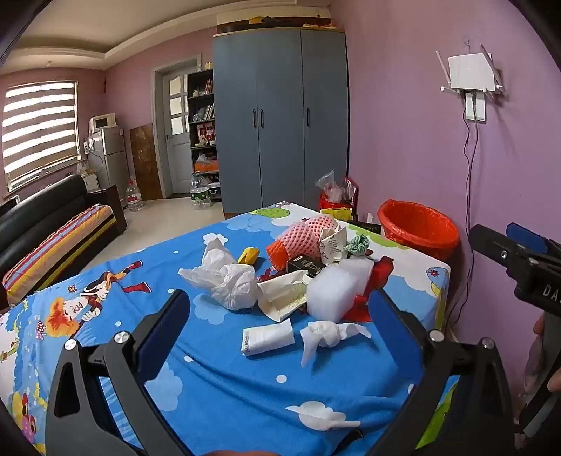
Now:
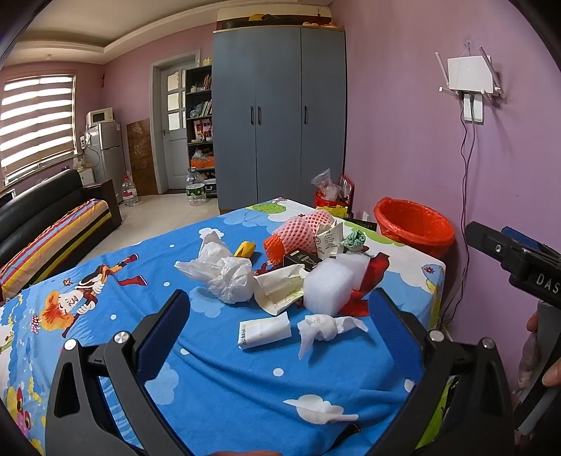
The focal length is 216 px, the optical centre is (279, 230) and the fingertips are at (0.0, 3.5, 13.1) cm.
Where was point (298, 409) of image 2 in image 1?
[301, 416]
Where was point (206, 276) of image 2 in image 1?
[210, 284]
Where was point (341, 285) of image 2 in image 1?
[344, 291]
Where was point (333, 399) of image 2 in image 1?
[335, 405]
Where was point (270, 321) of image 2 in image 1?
[273, 328]
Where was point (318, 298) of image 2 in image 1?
[321, 304]
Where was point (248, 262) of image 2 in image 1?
[251, 269]
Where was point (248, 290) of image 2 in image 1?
[251, 297]
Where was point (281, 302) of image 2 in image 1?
[284, 309]
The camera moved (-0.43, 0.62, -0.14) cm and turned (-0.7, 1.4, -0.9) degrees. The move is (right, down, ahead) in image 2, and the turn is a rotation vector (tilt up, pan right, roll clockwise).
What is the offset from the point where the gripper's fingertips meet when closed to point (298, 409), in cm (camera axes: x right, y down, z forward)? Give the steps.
Same point in image 1: (301, 416)
Lens distortion: too large to triangulate
Depth by eye ≈ 16.9 cm
Right of the camera ≈ 2.0 cm
Down from the camera ≈ 18.9 cm
Offset = (right, down, depth) - fingertips = (2.0, 18.9, 16.9) - (0.0, 3.5, 13.1) = (2.0, 15.4, 3.8) cm
Between the fingers? no
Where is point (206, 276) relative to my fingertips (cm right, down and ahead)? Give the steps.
Same point in image 1: (210, 284)
Lens distortion: small
Corrected for the turn = (210, 284) rotated by (0.7, -1.4, 0.9) degrees = (204, 280)
Disparity in y = 280 - 276 = 4 px, too small to triangulate
Depth by eye ≈ 32.1 cm
Right of the camera ≈ -11.5 cm
Down from the camera ≈ 7.3 cm
Offset = (right, down, depth) - fingertips = (-11.5, 7.3, 32.1) - (0.0, 3.5, 13.1) = (-11.5, 3.8, 19.0) cm
Between the fingers? no
